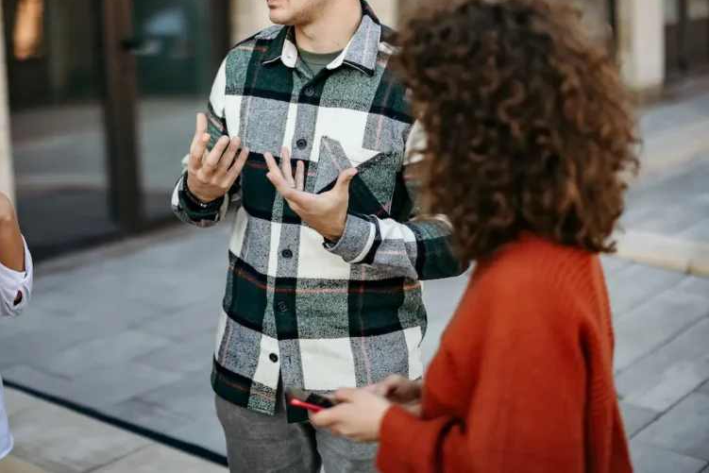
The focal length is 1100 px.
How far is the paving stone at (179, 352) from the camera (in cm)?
450.8
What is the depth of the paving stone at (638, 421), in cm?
375.2
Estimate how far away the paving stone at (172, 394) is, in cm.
406.2
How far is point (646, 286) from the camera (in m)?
5.234
